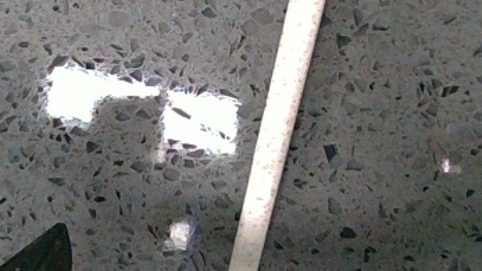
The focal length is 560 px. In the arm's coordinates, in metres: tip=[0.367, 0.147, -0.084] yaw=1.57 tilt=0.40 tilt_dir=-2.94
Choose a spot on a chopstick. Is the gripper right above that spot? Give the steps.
Chopstick: pixel (285, 109)
Spot straight below the gripper: (287, 221)
Error right in the picture ≈ -0.001 m
Error up in the picture ≈ 0.023 m
Picture right, in the arm's axes = (cos(yaw), sin(yaw)) = (cos(1.57), sin(1.57)) = (0.001, 1.000)
Picture up, in the arm's axes = (-sin(yaw), cos(yaw)) = (-1.000, 0.001)
Move = error right * picture right + error up * picture up = -0.001 * (0.001, 1.000) + 0.023 * (-1.000, 0.001) = (-0.023, -0.001) m
Goal = tip + move = (0.367, 0.147) + (-0.023, -0.001) = (0.344, 0.146) m
Length of the move = sqrt((-0.023)^2 + (-0.001)^2) = 0.023 m
Lined up (within 0.02 m)? 0.023 >= 0.02, so no
